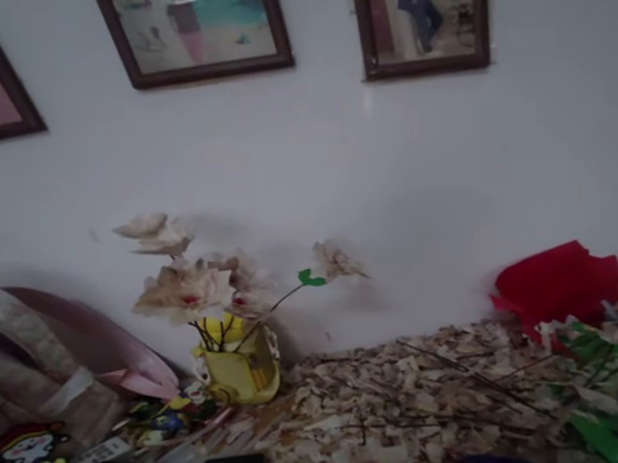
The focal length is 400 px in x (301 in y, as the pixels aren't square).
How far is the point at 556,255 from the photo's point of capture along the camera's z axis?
1.900 ft

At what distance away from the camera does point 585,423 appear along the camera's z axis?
384 mm

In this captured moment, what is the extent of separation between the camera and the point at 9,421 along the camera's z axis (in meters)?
0.439

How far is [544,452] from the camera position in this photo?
361 mm

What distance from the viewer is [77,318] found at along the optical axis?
64.4 cm

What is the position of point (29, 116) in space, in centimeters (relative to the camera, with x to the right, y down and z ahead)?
(-35.3, -18.9, 58.8)

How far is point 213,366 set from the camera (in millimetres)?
547

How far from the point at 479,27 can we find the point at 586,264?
0.449 metres

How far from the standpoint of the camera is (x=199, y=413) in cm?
51.1

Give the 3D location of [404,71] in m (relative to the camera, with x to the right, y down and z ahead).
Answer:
(0.120, -0.258, 0.527)

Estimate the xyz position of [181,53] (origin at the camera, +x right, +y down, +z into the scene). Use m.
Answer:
(-0.148, -0.276, 0.542)

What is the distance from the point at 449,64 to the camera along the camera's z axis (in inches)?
20.64

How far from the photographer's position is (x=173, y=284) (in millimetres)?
367
